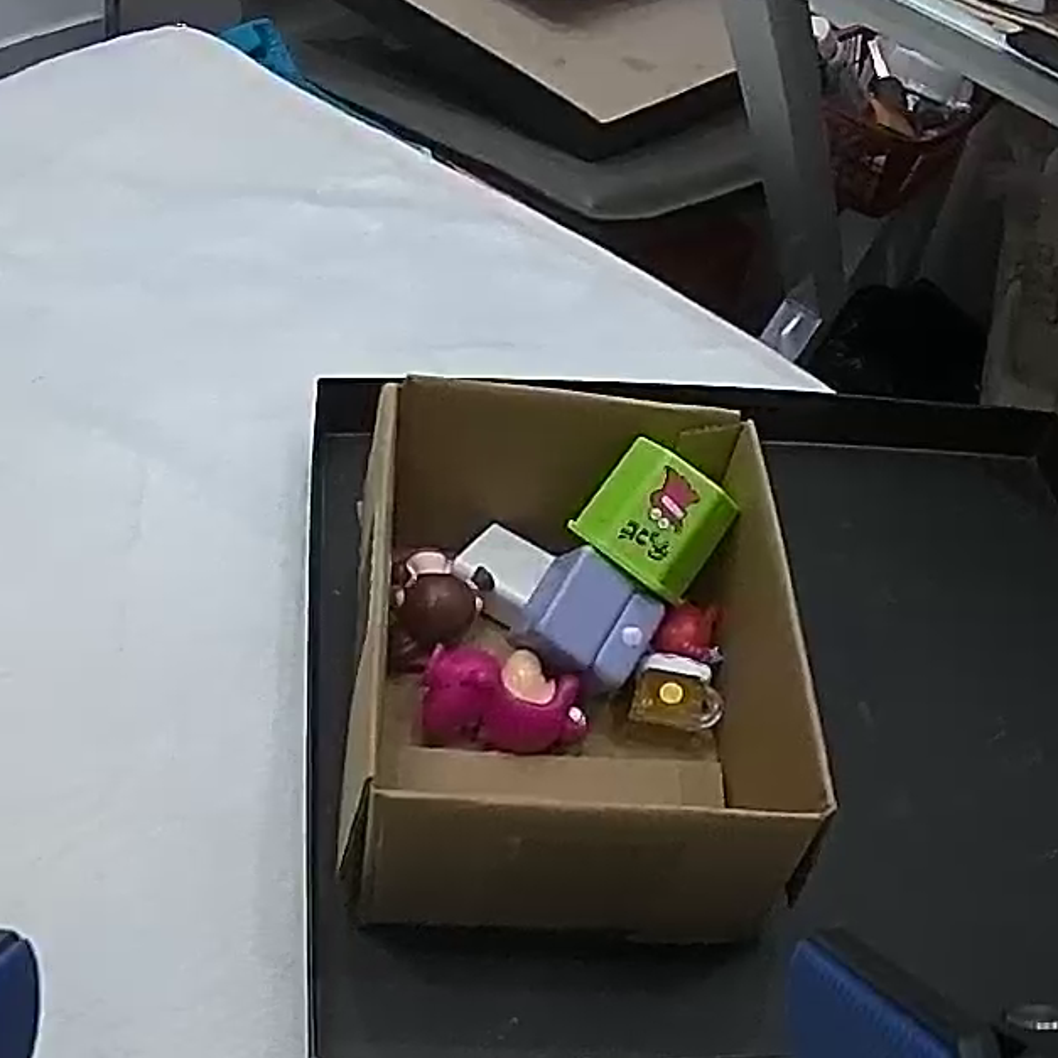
The red toy at <510, 704> doesn't move. Which way, right or left, does the black tray at <1035, 834> need to travel in the image to reach it?
(A) right (B) left
Answer: (B) left
choose one, left or right: which side of the black tray at <1035, 834> is the purple block at <594, 621> on in the picture?
(A) right (B) left
Answer: (B) left
With fingers that open to 70 millimetres, is the purple block at <594, 621> narrow enough for the gripper to close around it?
(A) Yes (B) No
Answer: (A) Yes
quick one: in the image, would the purple block at <594, 621> go down or up to get to the black tray at <1035, 834>?
(A) down (B) up
Answer: (A) down
